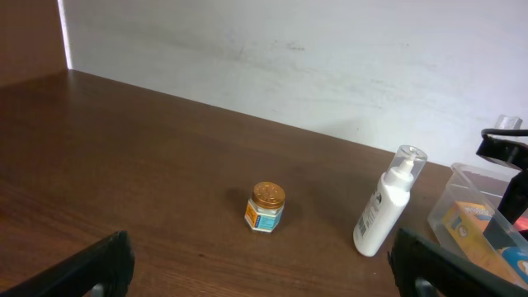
From the camera's view, to which side is the white bottle at x=389, y=198 displaced from the gripper, right or left?
A) left
B) right
Answer: B
Were the photo reflected across its vertical midline, where would the container at x=475, y=233 end up, left or right?
A) left
B) right
Answer: A
Which way, left or right, should a helper shove the white bottle at x=389, y=198, as seen by the camera, so the gap between it and the gripper shrinks?
A) right
B) left
Answer: B
